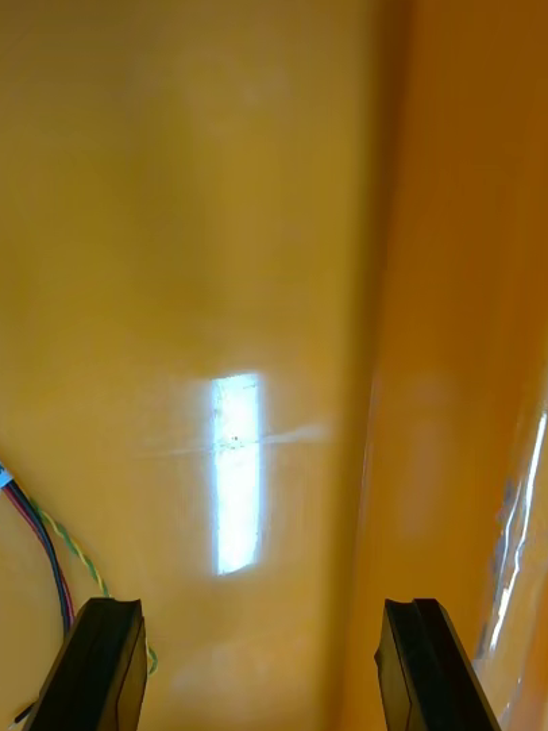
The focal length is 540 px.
Camera-to-point at x=298, y=476 range? Answer: The camera is 180 mm from the point at x=298, y=476.
Camera-to-point at x=254, y=112 range? Answer: The camera is 138 mm from the point at x=254, y=112.
Camera-to-point at x=18, y=7 range? Answer: The camera is 116 mm from the point at x=18, y=7.
Camera-to-point at x=57, y=165 range? Answer: The camera is 129 mm from the point at x=57, y=165.
Camera-to-point at x=165, y=216 range? Answer: The camera is 140 mm from the point at x=165, y=216.
Camera-to-point at x=60, y=126 range? Answer: The camera is 126 mm from the point at x=60, y=126.
distance camera the point at x=65, y=420 Answer: 151 mm or so.
How much distance lies between the point at x=65, y=420 and the point at x=298, y=476, point to point? Answer: Roughly 77 mm in a straight line.
